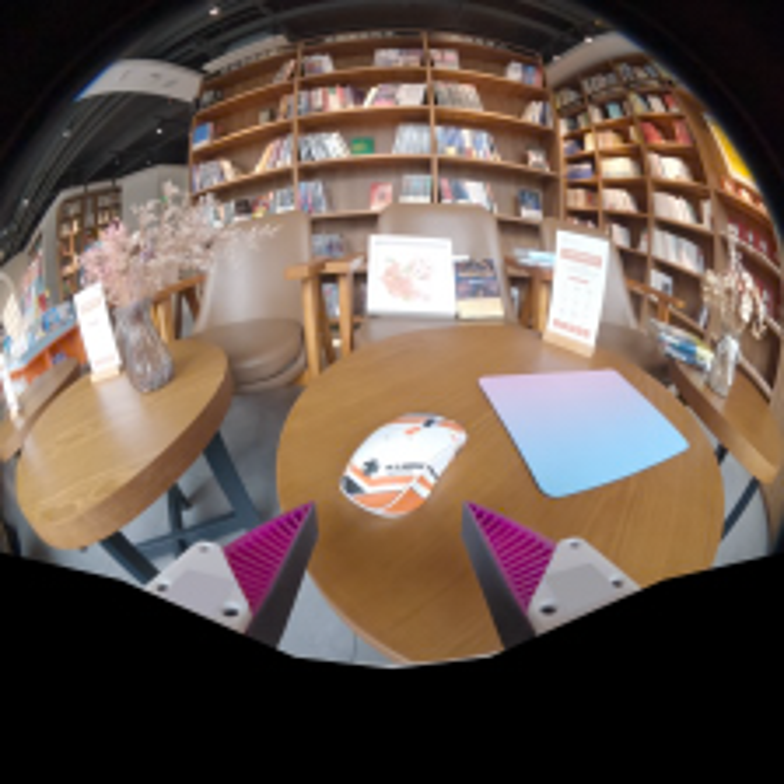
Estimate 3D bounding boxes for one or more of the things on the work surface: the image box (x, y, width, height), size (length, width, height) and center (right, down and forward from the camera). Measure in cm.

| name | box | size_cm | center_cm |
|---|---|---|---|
| white orange computer mouse | [340, 413, 126, 105] | [11.0, 5.9, 3.4] | [1.2, 5.8, 25.0] |

